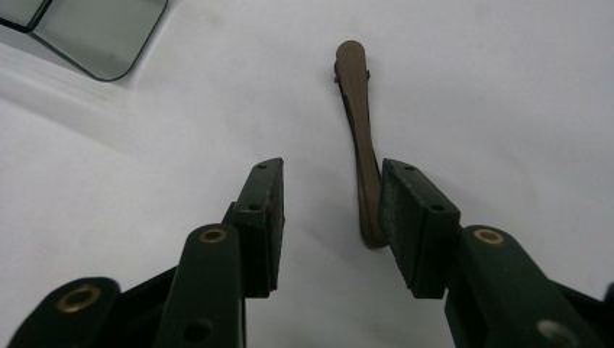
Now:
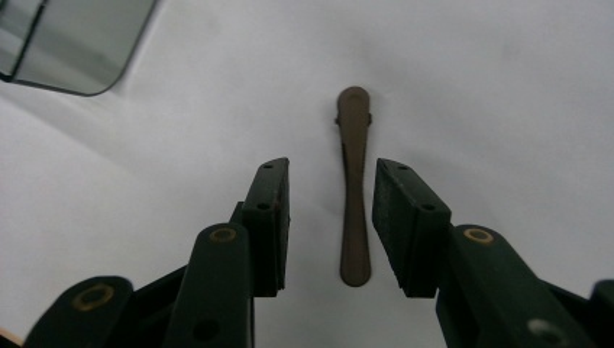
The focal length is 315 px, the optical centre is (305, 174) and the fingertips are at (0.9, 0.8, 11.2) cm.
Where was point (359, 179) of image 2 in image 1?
[366, 131]
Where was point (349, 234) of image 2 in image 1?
[364, 187]
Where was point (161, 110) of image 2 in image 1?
[167, 97]
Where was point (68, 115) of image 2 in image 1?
[74, 110]
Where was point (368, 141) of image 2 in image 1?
[369, 97]
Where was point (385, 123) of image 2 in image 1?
[383, 87]
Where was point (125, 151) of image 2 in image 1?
[129, 138]
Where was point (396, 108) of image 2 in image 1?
[390, 70]
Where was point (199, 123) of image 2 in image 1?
[203, 104]
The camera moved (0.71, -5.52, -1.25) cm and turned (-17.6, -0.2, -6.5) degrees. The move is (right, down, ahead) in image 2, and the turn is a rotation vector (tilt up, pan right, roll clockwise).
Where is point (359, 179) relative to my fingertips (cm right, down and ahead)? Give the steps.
Same point in image 1: (366, 131)
Lens distortion: small
Without the rotation = (366, 131) rotated by (17.6, 0.2, 6.5) degrees = (384, 33)
Disparity in y = 33 − 179 = -146 px
Pixels from centre = 33 − 174 = -141 px
Depth = (focal length × move down − pixels from centre × move ahead) / disparity = (315 × (-5.52) − (-141) × (-1.25)) / (-146) = (-1738.8 − 176.25) / (-146) = -1915.05 / (-146) = 13.1 cm
Right of the camera = (x − centre x) × depth / focal length = (359 − 305) × 13.1 / 315 = 2.2 cm
Down from the camera = (y − centre y) × depth / focal length = (179 − 174) × 13.1 / 315 = 0.2 cm
From the fingertips = (right, down, depth) − fingertips = (2.2, 0.2, 13.1) − (0.9, 0.8, 11.2) = (1.3, -0.6, 1.9) cm
Between the fingers? no
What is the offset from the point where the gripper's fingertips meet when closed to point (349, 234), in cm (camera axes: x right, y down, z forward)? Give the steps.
Same point in image 1: (364, 187)
Lens distortion: small
Without the rotation = (364, 187) rotated by (17.6, 0.2, 6.5) degrees = (371, 95)
Disparity in y = 95 − 234 = -139 px
Pixels from centre = 95 − 174 = -79 px
Depth = (focal length × move down − pixels from centre × move ahead) / disparity = (315 × (-5.52) − (-79) × (-1.25)) / (-139) = (-1738.8 − 98.75) / (-139) = -1837.55 / (-139) = 13.2 cm
Right of the camera = (x − centre x) × depth / focal length = (349 − 305) × 13.2 / 315 = 1.8 cm
Down from the camera = (y − centre y) × depth / focal length = (234 − 174) × 13.2 / 315 = 2.5 cm
From the fingertips = (right, down, depth) − fingertips = (1.8, 2.5, 13.2) − (0.9, 0.8, 11.2) = (0.9, 1.7, 2.0) cm
Between the fingers? no
